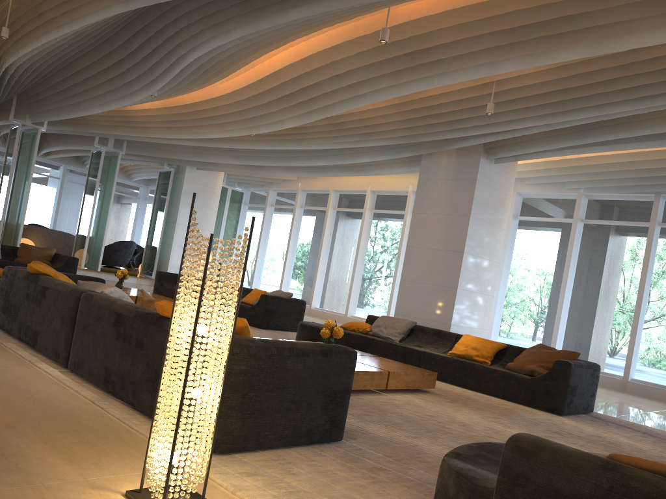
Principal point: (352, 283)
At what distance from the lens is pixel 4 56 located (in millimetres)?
9347

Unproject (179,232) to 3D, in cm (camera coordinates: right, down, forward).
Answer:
(-495, -142, 1642)

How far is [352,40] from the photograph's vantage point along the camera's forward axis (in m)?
7.27

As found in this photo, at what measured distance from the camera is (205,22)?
6.83 metres

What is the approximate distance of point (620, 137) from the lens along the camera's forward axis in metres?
7.56

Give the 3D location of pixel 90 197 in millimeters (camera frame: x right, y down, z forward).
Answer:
(-6943, -2262, 15231)

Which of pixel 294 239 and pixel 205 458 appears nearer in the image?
pixel 205 458

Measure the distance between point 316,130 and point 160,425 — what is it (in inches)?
370

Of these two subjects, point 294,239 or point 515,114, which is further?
point 294,239

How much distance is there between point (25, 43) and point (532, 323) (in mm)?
9924

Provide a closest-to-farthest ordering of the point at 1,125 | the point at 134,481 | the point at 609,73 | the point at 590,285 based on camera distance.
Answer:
the point at 134,481 < the point at 609,73 < the point at 590,285 < the point at 1,125

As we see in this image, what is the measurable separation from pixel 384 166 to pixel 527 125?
15.8 ft

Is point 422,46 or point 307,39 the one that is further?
point 307,39

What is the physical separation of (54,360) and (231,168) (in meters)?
12.0

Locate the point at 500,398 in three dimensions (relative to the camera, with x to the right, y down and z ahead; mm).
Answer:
(1655, 1301, 6471)

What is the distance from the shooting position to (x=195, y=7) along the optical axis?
264 inches

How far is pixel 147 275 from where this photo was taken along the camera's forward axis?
1669 cm

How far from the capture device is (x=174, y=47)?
26.3 feet

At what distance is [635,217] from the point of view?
10500mm

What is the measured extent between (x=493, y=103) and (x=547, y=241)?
189 inches

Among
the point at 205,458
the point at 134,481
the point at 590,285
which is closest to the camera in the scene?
the point at 205,458

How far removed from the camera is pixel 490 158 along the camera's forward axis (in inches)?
384

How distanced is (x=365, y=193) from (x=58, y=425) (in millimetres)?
12768
